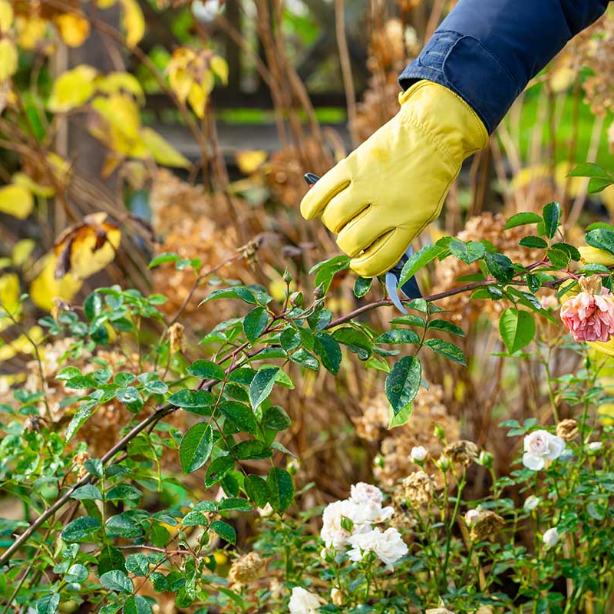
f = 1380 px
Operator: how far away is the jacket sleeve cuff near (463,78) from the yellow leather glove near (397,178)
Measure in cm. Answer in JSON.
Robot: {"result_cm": 10.9}
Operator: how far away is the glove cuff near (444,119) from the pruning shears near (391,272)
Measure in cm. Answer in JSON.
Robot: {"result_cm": 14.9}
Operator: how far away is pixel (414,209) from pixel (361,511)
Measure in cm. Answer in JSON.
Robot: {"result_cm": 28.0}
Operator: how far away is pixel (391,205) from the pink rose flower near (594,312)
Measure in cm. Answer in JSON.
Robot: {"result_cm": 25.4}
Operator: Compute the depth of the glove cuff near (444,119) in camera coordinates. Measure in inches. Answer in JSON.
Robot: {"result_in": 49.6}
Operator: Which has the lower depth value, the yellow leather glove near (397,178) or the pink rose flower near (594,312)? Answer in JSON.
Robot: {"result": "pink rose flower"}
